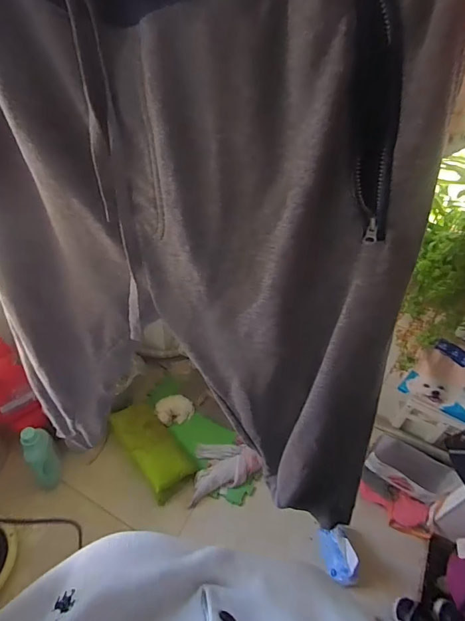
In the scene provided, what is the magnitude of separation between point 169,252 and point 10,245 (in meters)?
0.172

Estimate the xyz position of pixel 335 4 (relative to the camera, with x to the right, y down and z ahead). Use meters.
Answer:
(0.054, -0.161, 0.203)

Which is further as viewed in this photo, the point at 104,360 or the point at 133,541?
the point at 104,360

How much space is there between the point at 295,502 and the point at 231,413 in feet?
0.676

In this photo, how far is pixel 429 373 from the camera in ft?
3.577

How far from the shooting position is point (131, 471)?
152.2 centimetres

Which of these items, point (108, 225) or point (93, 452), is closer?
point (108, 225)

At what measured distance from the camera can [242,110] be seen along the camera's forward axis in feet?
0.825

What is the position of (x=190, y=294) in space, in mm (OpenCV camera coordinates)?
(-41, -15, 381)

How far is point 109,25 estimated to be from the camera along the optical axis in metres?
0.246

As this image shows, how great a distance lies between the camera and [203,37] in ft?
0.759

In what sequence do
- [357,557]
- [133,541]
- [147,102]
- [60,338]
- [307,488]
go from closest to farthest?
[147,102]
[133,541]
[60,338]
[307,488]
[357,557]

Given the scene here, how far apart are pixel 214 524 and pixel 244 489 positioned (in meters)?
0.162

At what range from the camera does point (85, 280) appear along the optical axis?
41.3cm

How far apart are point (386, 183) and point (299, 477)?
40.7 cm

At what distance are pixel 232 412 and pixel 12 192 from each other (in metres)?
0.355

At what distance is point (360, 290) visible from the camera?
0.309 meters

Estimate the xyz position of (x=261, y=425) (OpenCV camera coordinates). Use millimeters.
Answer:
(39, 154, 514)

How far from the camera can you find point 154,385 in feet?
5.941

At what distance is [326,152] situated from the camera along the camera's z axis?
25.0 cm

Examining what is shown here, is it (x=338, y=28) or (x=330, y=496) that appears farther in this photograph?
(x=330, y=496)

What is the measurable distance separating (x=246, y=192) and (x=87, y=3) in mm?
151

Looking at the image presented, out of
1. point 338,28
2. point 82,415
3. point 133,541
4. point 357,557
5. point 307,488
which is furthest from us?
point 357,557
